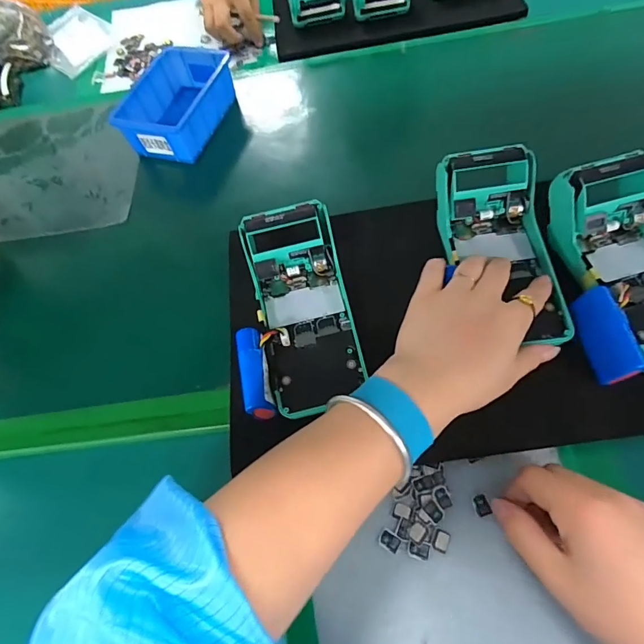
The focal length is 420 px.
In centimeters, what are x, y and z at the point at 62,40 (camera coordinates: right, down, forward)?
(-41.1, -44.6, 66.6)

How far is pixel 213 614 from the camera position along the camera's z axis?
17.1 centimetres

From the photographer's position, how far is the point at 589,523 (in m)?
0.234

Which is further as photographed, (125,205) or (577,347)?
(125,205)

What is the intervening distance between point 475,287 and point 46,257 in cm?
44.1

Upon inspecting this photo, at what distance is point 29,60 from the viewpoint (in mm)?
632

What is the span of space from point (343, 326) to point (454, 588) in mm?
204

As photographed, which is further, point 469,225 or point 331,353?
point 469,225

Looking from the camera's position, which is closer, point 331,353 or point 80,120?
point 331,353

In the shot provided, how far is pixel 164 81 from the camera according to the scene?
526 mm

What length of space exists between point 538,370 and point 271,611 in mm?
243

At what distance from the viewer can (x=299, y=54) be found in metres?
0.584

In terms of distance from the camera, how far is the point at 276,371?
336mm

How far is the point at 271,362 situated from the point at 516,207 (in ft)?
0.810

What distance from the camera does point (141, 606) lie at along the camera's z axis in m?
0.174

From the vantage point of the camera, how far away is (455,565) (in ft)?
0.968

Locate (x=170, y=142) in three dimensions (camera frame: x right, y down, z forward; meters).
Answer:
(-0.171, -0.202, 0.473)

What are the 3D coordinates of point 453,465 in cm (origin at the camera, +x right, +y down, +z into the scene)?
(10.1, 11.0, 32.3)

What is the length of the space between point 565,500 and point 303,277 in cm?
25.3

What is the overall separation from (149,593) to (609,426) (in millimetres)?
318

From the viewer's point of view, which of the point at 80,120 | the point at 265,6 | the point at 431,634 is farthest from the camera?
the point at 265,6

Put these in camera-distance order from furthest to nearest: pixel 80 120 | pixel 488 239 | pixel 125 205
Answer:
pixel 80 120, pixel 125 205, pixel 488 239

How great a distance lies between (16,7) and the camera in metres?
0.660
